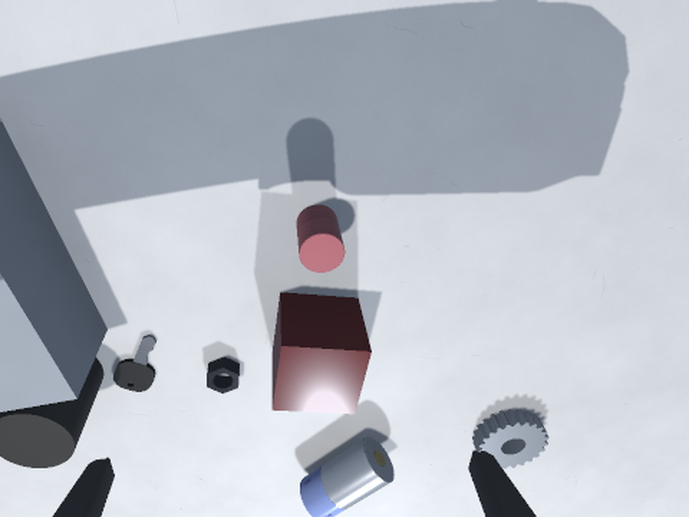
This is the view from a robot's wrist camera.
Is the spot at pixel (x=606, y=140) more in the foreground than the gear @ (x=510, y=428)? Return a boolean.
True
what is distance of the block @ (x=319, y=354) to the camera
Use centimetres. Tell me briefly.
The picture puts the block @ (x=319, y=354) at a depth of 24.6cm.
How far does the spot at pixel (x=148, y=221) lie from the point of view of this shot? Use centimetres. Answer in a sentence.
From the viewpoint of this photo, the spot at pixel (x=148, y=221) is 24.6cm away.
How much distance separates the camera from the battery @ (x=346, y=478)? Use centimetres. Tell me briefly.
From the lens, the battery @ (x=346, y=478) is about 33.3cm away.
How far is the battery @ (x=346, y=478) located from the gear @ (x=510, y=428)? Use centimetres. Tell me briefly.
The distance from the battery @ (x=346, y=478) to the gear @ (x=510, y=428) is 11.7cm.
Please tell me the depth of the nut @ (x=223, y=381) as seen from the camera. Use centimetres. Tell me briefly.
The depth of the nut @ (x=223, y=381) is 30.5cm.
